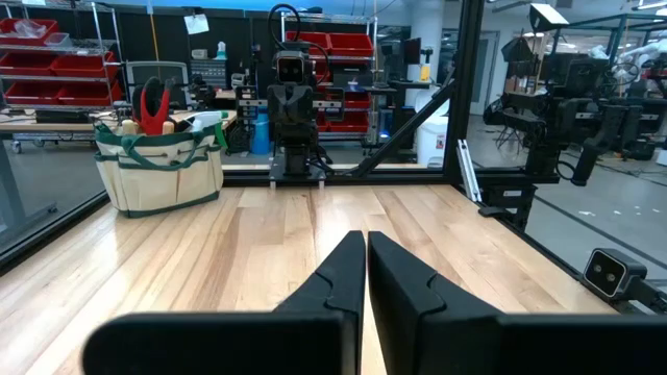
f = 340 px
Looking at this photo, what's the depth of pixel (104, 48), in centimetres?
415 cm

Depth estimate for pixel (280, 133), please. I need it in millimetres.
720 mm

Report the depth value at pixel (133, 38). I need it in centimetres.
432 cm

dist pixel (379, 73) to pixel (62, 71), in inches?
152 in

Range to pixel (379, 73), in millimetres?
4430 mm

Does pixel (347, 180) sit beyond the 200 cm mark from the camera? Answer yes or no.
No

